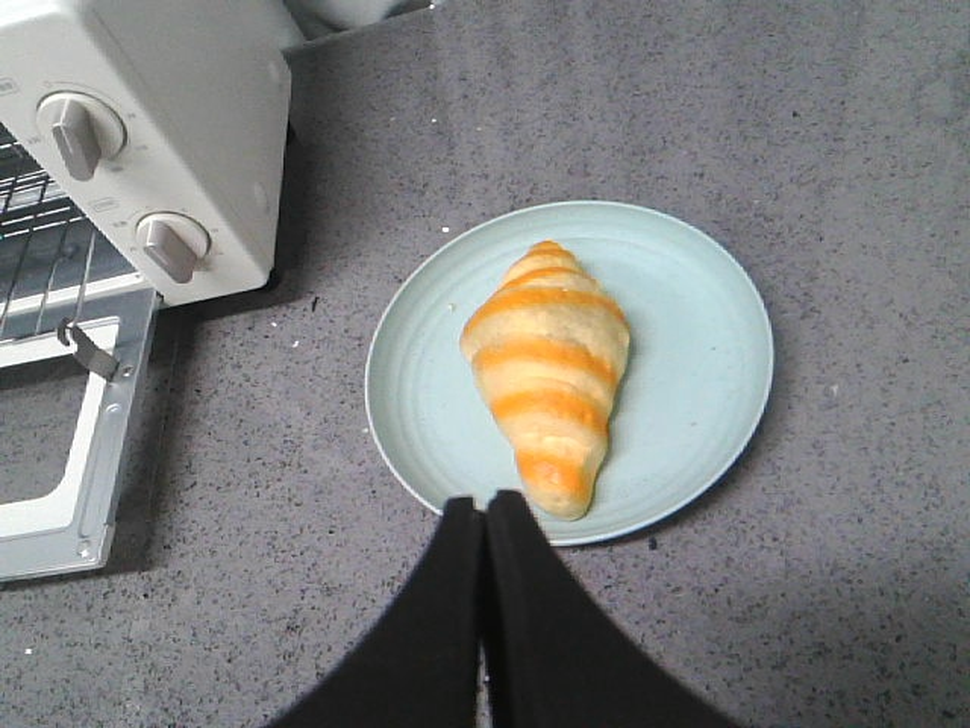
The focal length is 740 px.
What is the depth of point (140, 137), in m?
0.351
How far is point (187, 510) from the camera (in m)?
0.391
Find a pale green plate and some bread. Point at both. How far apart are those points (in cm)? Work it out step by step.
Pale green plate: at (697, 381), depth ≈ 36.4 cm
Bread: at (549, 369), depth ≈ 33.9 cm
Difference across the image ≈ 7.5 cm
Depth difference = 36.4 − 33.9 = 2.5 cm
Straight-line distance = √(difference across the image² + depth difference²) = √(7.5² + 2.5²) = 7.9 cm
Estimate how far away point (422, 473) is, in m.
0.360
